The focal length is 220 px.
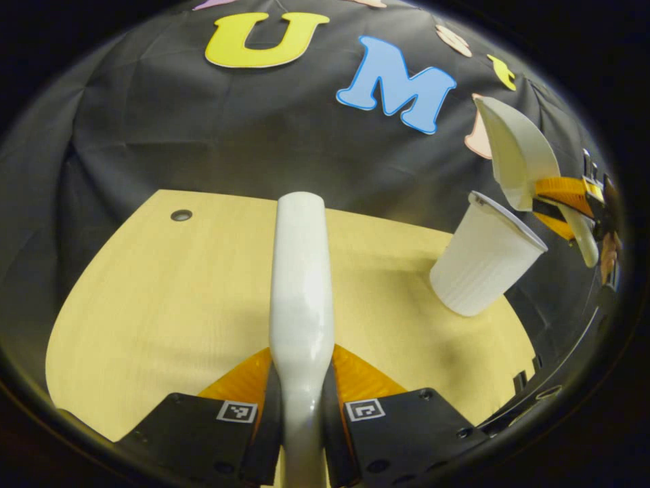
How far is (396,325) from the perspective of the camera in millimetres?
385

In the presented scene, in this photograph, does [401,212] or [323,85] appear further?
[401,212]

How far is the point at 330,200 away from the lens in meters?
0.746

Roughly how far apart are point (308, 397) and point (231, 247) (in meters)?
0.406

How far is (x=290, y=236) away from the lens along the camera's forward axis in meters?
0.141

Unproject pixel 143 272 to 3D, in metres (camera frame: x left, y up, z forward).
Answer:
(0.332, -0.060, 0.293)

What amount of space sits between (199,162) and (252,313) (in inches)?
21.56

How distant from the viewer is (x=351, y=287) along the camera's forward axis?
442 mm

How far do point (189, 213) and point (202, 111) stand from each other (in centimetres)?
36.0

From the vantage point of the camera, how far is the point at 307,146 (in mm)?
608

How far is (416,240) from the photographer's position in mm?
745

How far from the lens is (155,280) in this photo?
0.294m

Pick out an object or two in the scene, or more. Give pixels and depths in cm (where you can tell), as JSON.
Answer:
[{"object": "bin", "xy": [485, 254]}, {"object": "white broom", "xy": [300, 285], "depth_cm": 12.1}, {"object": "dustpan", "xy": [516, 159]}, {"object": "table", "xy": [157, 305], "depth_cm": 25.9}]

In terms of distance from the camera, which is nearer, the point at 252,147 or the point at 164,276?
the point at 164,276

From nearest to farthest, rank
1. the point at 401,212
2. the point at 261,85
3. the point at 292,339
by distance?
1. the point at 292,339
2. the point at 261,85
3. the point at 401,212

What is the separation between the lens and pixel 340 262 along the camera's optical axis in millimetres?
504

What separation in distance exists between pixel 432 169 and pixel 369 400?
0.906m

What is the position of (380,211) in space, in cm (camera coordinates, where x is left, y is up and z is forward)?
(-21.9, 14.2, 82.5)
